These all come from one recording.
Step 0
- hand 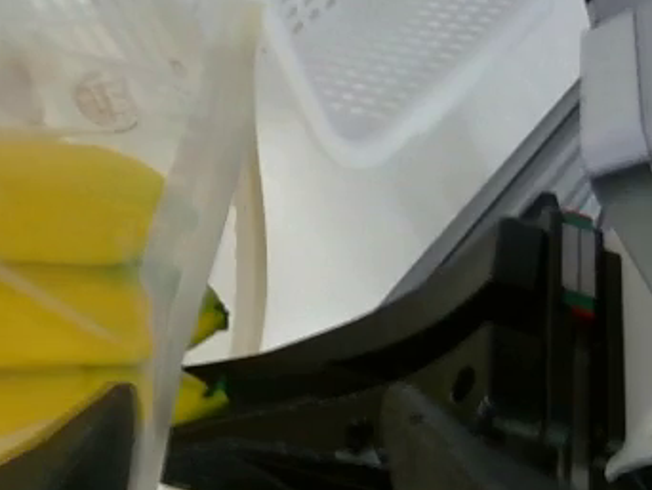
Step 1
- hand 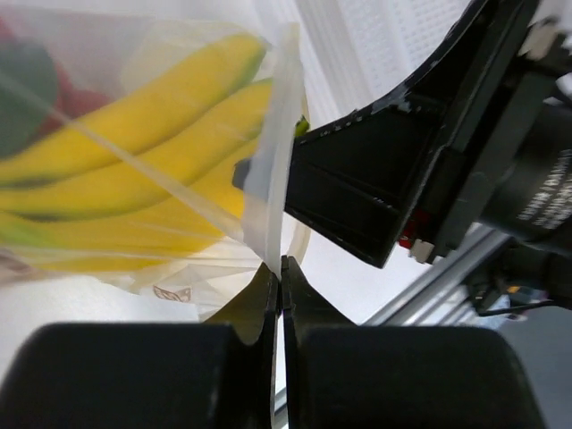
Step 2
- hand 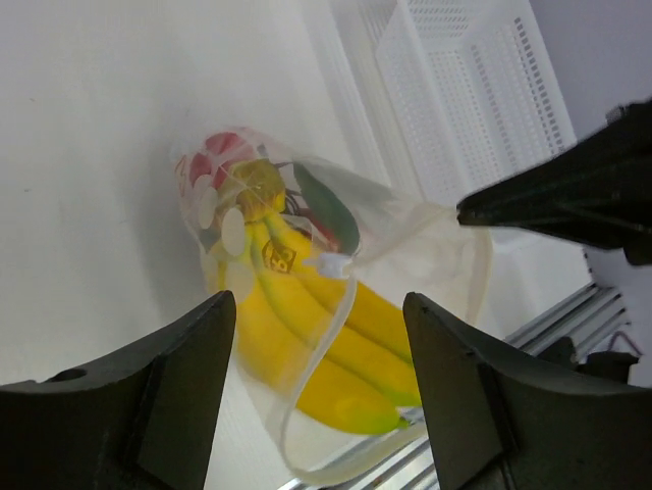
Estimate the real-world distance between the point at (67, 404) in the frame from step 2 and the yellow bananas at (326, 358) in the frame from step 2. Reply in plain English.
The distance of the point at (67, 404) in the frame from step 2 from the yellow bananas at (326, 358) in the frame from step 2 is about 20.1 cm.
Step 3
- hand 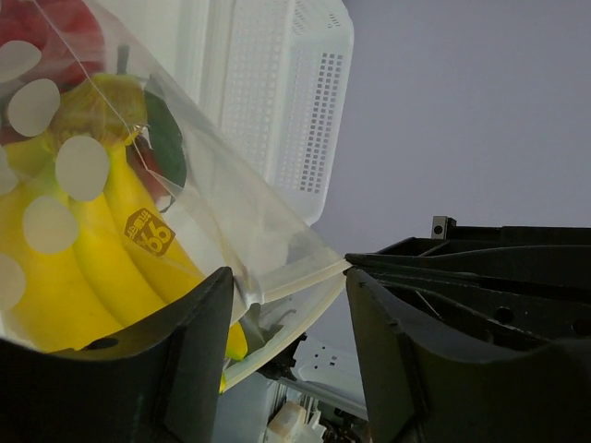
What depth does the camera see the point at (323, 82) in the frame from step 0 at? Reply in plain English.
Relative to the camera, the point at (323, 82) in the frame from step 0 sits at a depth of 42.3 cm.
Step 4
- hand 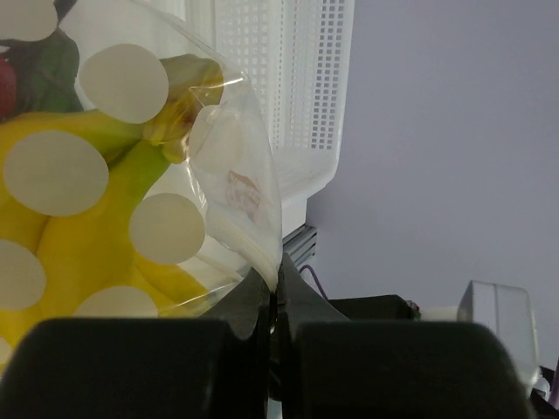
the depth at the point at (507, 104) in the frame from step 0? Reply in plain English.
The range from the camera to the point at (507, 104) in the frame from step 0 is 61.7 cm.
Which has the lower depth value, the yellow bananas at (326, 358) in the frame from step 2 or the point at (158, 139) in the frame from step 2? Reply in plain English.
From the camera's viewpoint, the closer of the yellow bananas at (326, 358) in the frame from step 2 and the point at (158, 139) in the frame from step 2 is the yellow bananas at (326, 358) in the frame from step 2.
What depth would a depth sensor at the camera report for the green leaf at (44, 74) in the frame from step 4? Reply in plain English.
The estimated depth of the green leaf at (44, 74) in the frame from step 4 from the camera is 12.4 cm.
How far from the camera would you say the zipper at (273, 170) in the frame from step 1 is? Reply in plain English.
The zipper at (273, 170) in the frame from step 1 appears at a camera distance of 15.5 cm.
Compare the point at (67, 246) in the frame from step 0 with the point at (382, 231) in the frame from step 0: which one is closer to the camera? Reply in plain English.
Of the two, the point at (67, 246) in the frame from step 0 and the point at (382, 231) in the frame from step 0, the one nearest the camera is the point at (67, 246) in the frame from step 0.
